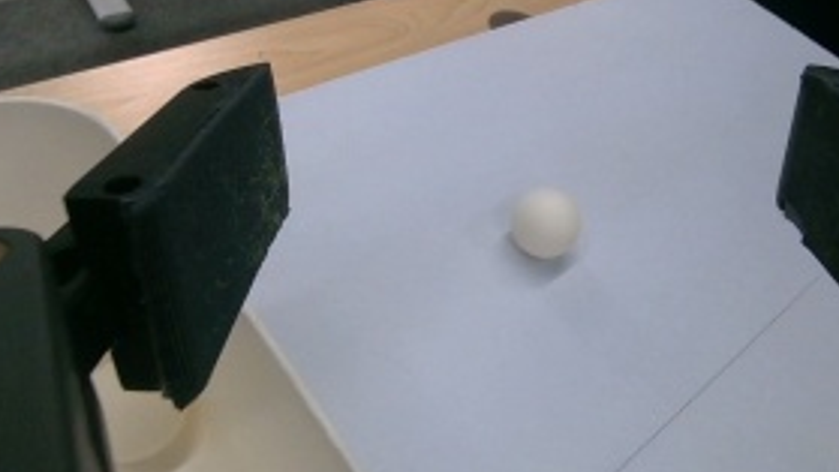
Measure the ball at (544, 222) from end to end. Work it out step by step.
Real span ~ 4.0 cm
Opposite edges: (544, 187), (544, 260)
Apparent span = 260 - 187 = 73 px
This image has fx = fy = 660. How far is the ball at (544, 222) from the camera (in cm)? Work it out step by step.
Depth = focal length * real span / apparent span = 660 * 4.0 / 73 = 36.2 cm
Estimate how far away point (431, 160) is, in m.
0.420
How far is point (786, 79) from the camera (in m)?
0.586
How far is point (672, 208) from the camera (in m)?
0.437
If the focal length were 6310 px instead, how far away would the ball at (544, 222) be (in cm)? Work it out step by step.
Depth = focal length * real span / apparent span = 6310 * 4.0 / 73 = 345.8 cm
